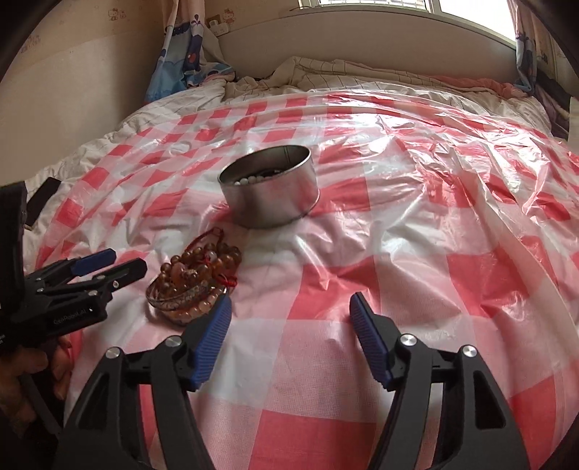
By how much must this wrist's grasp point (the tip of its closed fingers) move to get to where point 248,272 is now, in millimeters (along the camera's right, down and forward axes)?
(-35, -13, 42)

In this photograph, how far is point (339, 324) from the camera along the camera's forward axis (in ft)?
0.40

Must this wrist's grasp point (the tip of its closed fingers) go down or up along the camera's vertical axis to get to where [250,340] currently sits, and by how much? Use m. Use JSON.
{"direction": "down", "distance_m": 0.021}

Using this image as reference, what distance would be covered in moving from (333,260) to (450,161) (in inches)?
7.43

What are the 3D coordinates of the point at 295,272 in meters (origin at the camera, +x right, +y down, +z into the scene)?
(0.003, 0.022, 0.162)

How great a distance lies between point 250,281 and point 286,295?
33mm

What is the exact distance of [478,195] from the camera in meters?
0.14

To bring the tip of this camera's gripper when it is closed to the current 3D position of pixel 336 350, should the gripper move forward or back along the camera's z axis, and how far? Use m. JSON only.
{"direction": "back", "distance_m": 0.022}

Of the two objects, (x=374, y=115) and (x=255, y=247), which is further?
(x=374, y=115)

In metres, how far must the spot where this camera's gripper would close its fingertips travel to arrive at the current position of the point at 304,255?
0.05

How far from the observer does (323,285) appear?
0.15 meters

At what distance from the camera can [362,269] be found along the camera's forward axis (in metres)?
0.15

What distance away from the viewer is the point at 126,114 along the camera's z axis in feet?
2.18

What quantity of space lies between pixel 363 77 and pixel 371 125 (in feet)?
1.79

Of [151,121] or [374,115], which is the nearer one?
[374,115]

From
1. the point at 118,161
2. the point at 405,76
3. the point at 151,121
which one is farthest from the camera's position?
the point at 405,76

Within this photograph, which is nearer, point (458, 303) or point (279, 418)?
point (279, 418)

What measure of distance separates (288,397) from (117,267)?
0.15m

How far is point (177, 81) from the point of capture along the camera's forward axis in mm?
720

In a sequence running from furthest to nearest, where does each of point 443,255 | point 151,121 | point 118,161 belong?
1. point 151,121
2. point 118,161
3. point 443,255

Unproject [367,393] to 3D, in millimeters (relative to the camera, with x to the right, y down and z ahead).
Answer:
(36, 71, 83)

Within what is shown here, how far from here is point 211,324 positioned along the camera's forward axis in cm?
8.9

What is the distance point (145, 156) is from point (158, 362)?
0.55m

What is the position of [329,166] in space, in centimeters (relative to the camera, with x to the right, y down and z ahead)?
(4.7, -9.3, 26.0)

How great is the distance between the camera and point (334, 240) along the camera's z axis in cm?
17.4

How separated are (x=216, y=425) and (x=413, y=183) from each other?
0.782 feet

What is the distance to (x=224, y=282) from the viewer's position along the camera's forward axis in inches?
6.32
